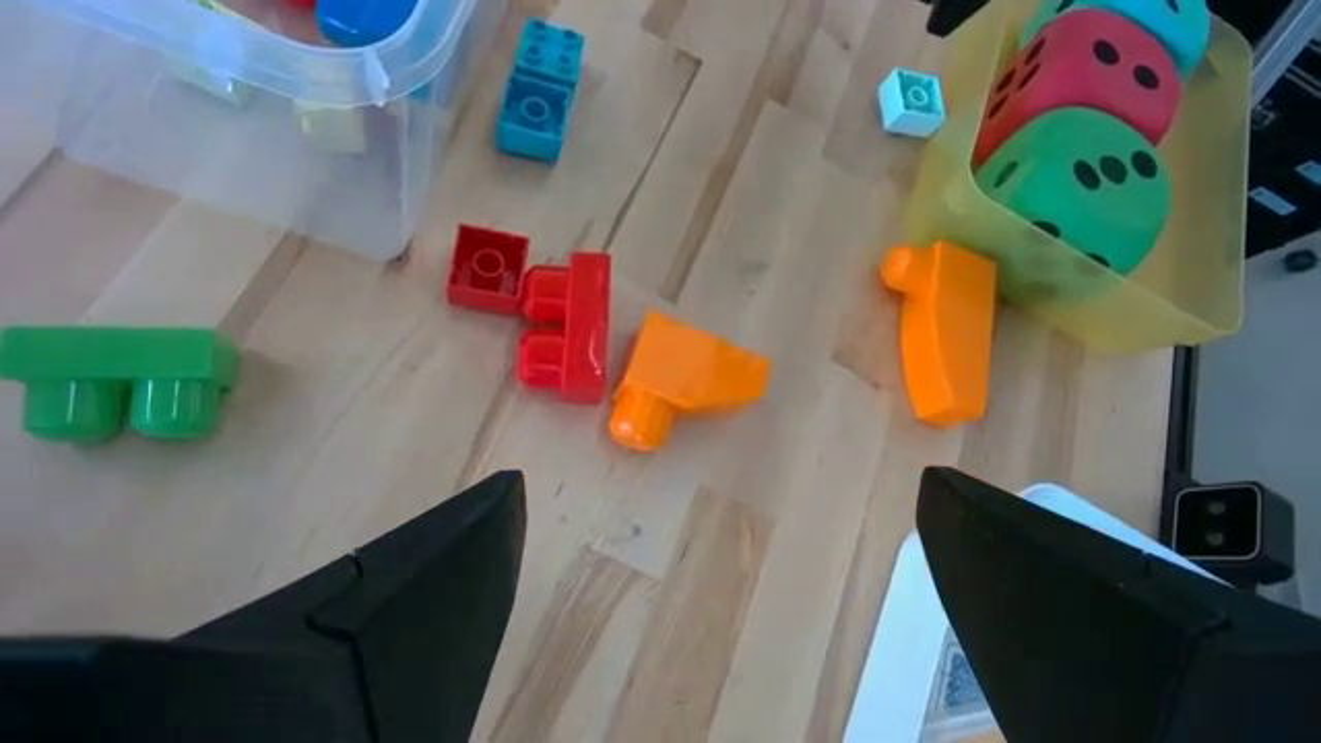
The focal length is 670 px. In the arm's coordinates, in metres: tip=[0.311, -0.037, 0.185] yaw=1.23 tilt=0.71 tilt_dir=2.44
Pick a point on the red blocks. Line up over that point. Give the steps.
Red blocks: pixel (541, 310)
Going straight down, the gripper lands at: (558, 555)
Offset right in the picture ≈ -0.016 m
Offset up in the picture ≈ 0.106 m
Picture right, in the arm's axes = (cos(yaw), sin(yaw)) = (cos(1.23), sin(1.23)) = (0.334, 0.942)
Picture up, in the arm's axes = (-sin(yaw), cos(yaw)) = (-0.942, 0.334)
Move = offset right × picture right + offset up × picture up = -0.016 × (0.334, 0.942) + 0.106 × (-0.942, 0.334) = (-0.105, 0.020) m
New position = tip + move = (0.311, -0.037) + (-0.105, 0.020) = (0.206, -0.017) m
Distance to move = √((-0.105)² + 0.020²) = 0.107 m
Lined up already (within 0.02 m)? 0.107 ≥ 0.02, so no
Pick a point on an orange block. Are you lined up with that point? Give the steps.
Orange block: pixel (682, 376)
Going straight down, the gripper lands at: (558, 555)
Offset right in the picture ≈ 0.047 m
Offset up in the picture ≈ 0.077 m
Picture right, in the arm's axes = (cos(yaw), sin(yaw)) = (cos(1.23), sin(1.23)) = (0.334, 0.942)
Picture up, in the arm's axes = (-sin(yaw), cos(yaw)) = (-0.942, 0.334)
Move = offset right × picture right + offset up × picture up = 0.047 × (0.334, 0.942) + 0.077 × (-0.942, 0.334) = (-0.057, 0.070) m
New position = tip + move = (0.311, -0.037) + (-0.057, 0.070) = (0.254, 0.033) m
Distance to move = √((-0.057)² + 0.070²) = 0.090 m
Lined up (within 0.02 m)? 0.090 ≥ 0.02, so no
